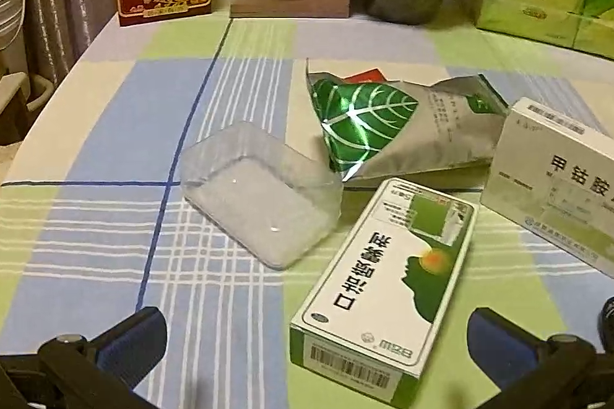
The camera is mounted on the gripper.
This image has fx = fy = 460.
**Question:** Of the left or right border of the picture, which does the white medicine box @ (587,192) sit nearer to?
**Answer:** Right.

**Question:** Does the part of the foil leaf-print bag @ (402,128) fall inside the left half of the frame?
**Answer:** No.

